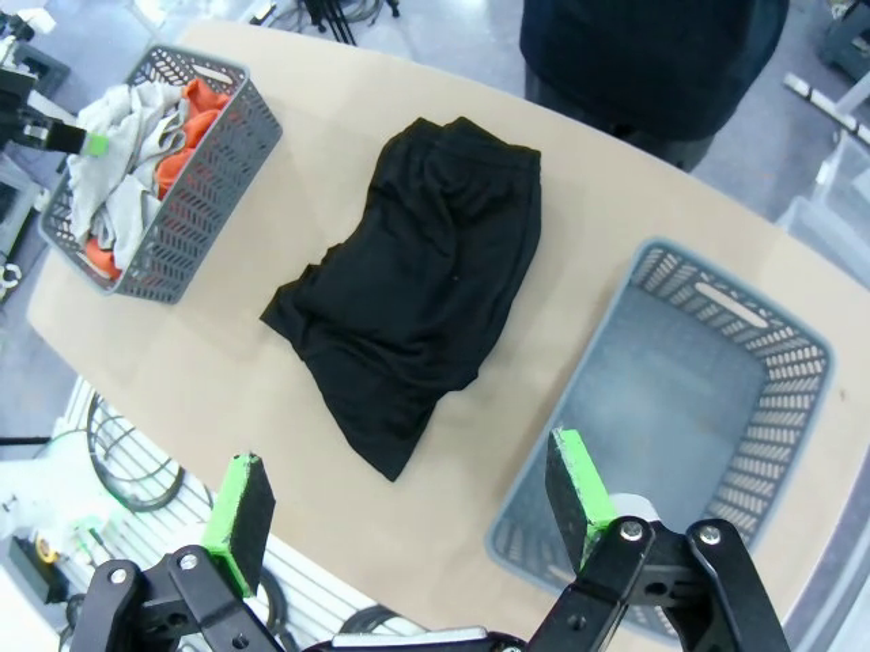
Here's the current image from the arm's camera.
**Depth reading at the plain black garment @ (394, 322), in mm? Just the number.**
491

**Let's figure out how wide the plain black garment @ (394, 322) is. (in mm) Just the number.**
190

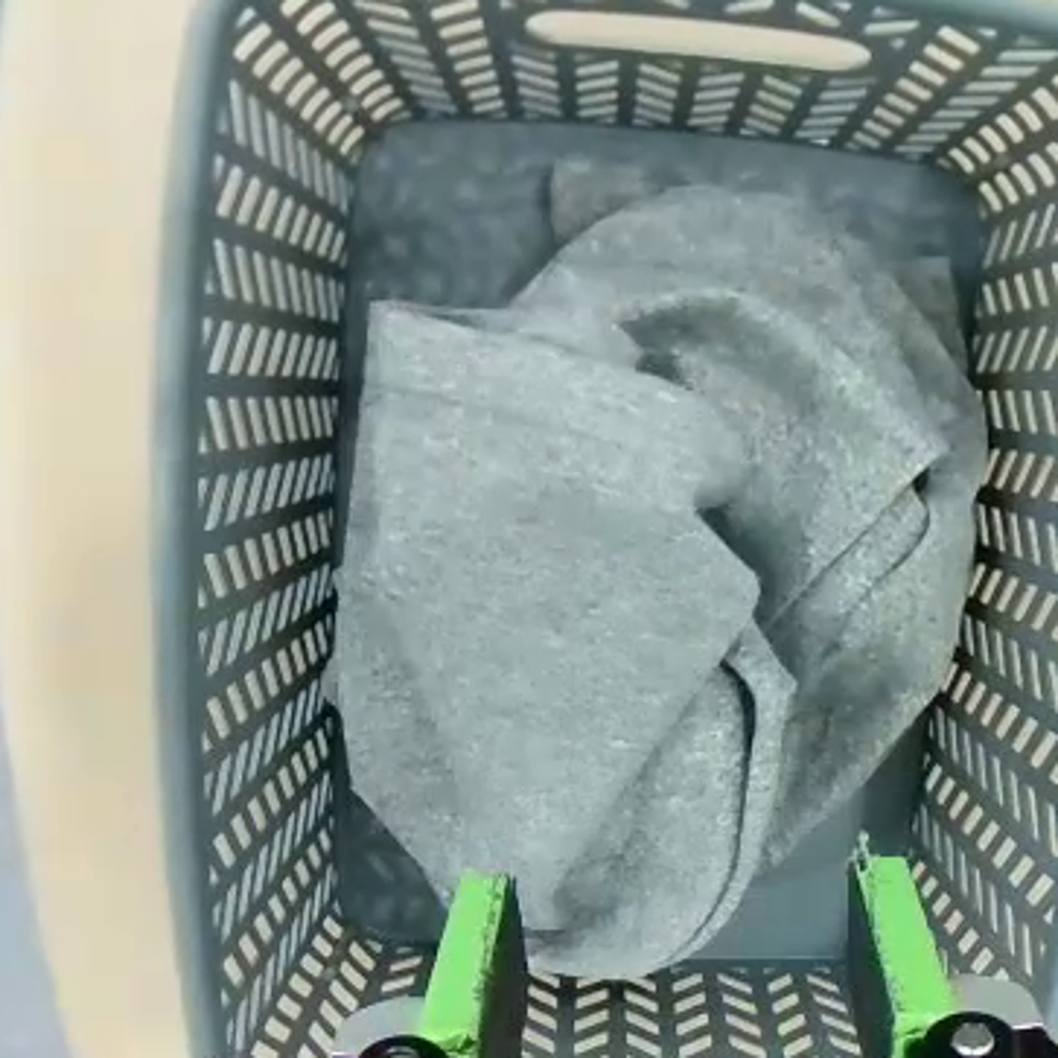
**Depth reading at the grey lattice plastic basket, in mm? Just the number.**
244

**Let's figure out how wide the grey cloth @ (657, 563) is. (in mm) Just the number.**
163

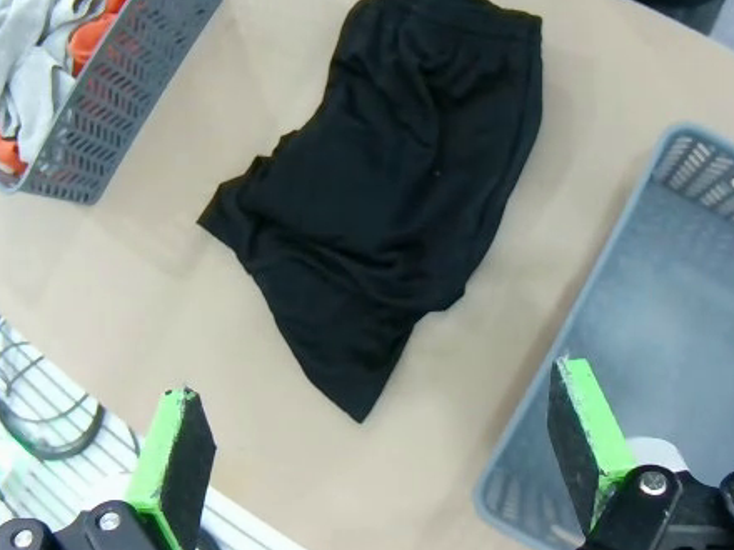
**Depth reading at the plain black garment @ (362, 227), in mm? Just the number.**
491

